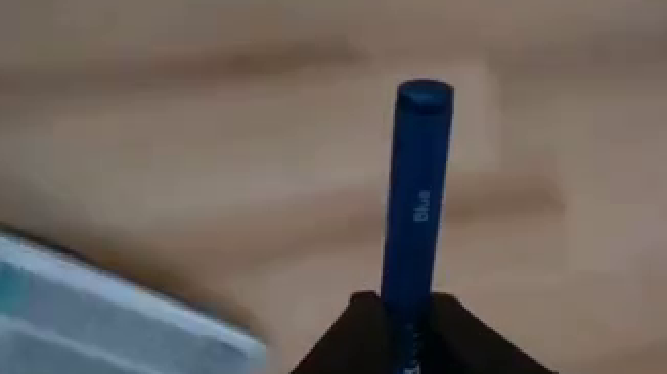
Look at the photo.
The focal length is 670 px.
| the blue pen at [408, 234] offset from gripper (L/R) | Left: 0.2 cm. |
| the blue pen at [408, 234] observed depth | 9.4 cm. |
